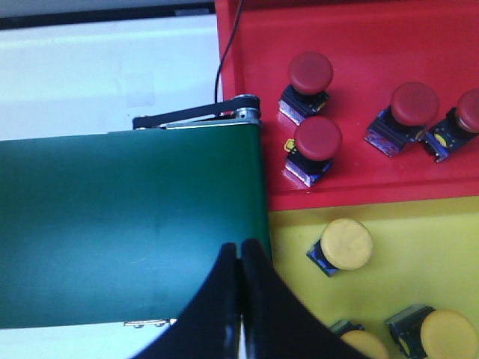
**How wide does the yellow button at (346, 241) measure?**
approx. 4 centimeters

